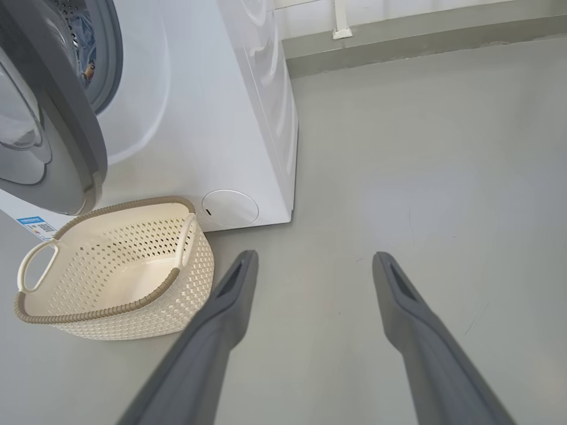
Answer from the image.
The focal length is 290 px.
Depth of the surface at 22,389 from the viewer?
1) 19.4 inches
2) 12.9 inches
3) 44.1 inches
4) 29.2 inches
1
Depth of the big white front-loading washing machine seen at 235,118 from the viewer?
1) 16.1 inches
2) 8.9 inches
1
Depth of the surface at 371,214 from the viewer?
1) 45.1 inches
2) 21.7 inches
2
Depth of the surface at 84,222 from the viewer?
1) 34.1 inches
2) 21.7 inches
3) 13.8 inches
2
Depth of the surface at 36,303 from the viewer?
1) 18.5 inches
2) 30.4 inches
1
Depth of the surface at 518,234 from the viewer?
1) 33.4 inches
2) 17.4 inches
2
